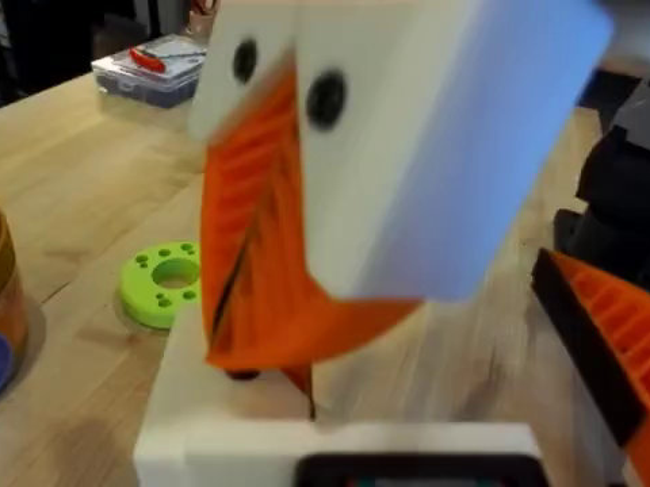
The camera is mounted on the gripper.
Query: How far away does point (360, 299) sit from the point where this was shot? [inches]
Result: 3.7
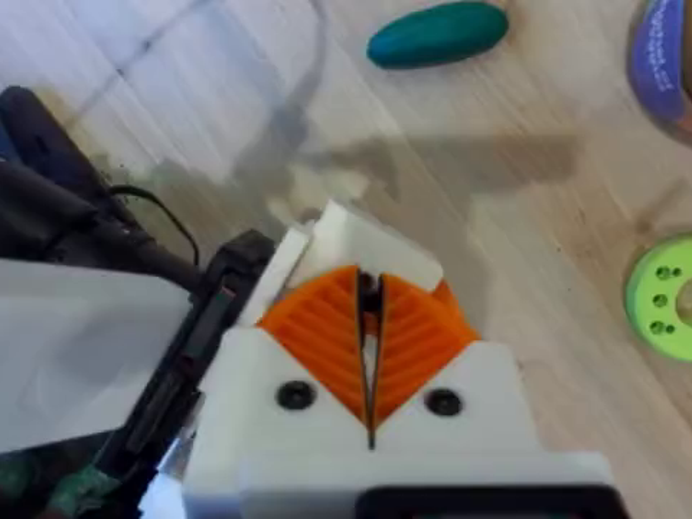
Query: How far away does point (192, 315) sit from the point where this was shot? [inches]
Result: 7.4
